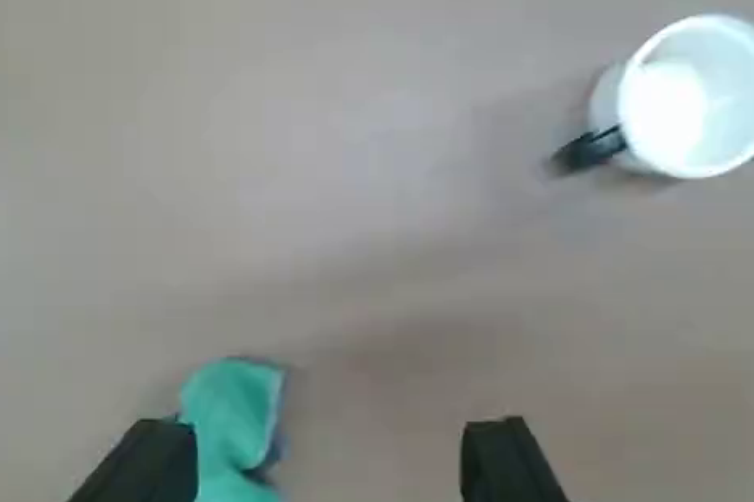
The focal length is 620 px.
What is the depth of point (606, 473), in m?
0.485
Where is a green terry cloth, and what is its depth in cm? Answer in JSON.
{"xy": [230, 398], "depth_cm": 46.1}
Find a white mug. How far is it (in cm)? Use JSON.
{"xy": [695, 103], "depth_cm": 43.4}
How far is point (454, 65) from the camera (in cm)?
45.9
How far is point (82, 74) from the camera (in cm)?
46.8
